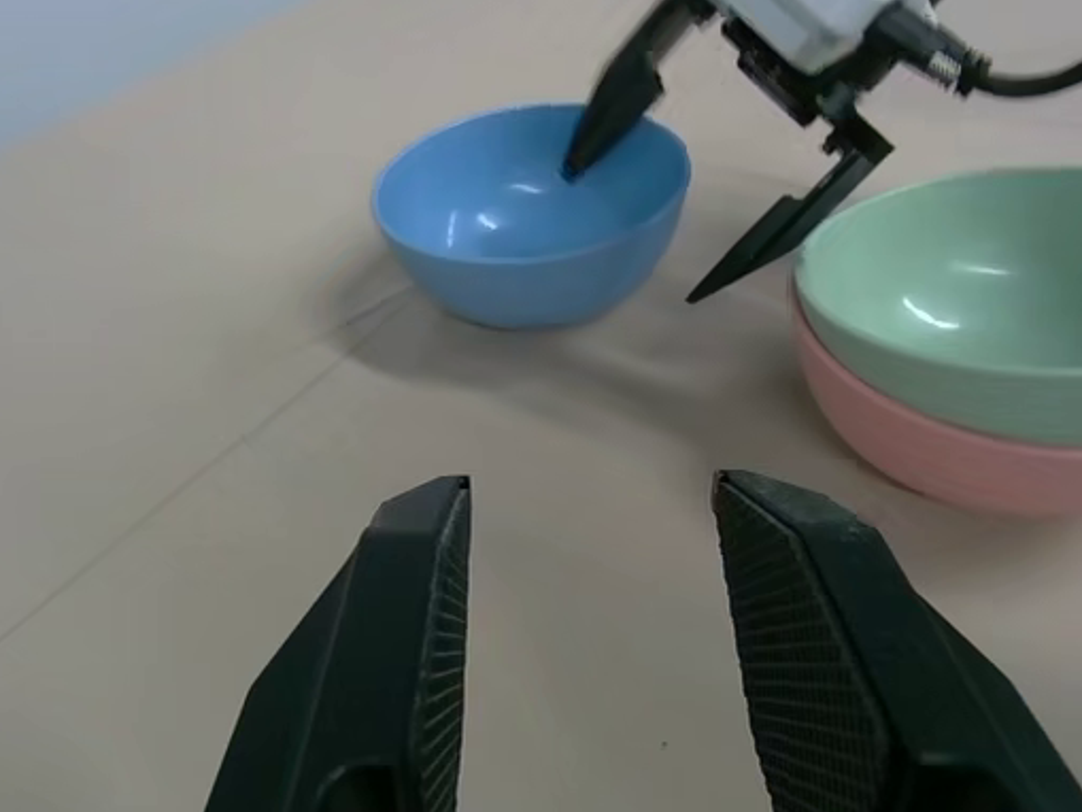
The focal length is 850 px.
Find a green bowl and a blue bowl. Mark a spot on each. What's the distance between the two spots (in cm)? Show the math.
Green bowl: pixel (1015, 302), depth ≈ 30.0 cm
Blue bowl: pixel (566, 271), depth ≈ 31.4 cm
Offset across the image ≈ 16.1 cm
Depth offset = 31.4 - 30.0 = 1.4 cm
Straight-line distance = sqrt(offset across the image^2 + depth offset^2) = sqrt(16.1^2 + 1.4^2) = 16.2 cm
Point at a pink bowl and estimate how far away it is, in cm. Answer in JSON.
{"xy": [944, 462], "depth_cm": 23.4}
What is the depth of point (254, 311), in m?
0.395
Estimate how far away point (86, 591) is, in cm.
29.0
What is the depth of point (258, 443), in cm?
33.1
